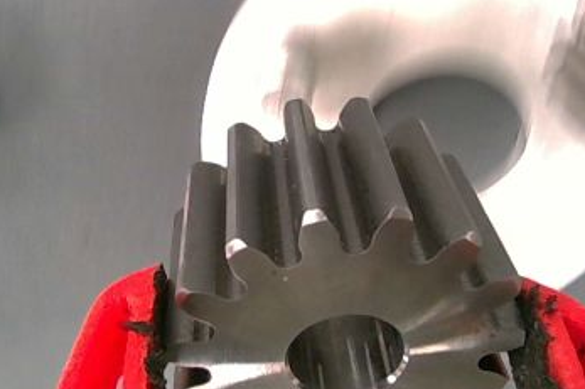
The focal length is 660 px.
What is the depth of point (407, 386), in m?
0.088
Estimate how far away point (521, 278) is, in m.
0.084
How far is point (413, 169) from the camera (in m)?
0.092
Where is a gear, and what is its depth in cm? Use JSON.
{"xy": [346, 277], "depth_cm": 7.9}
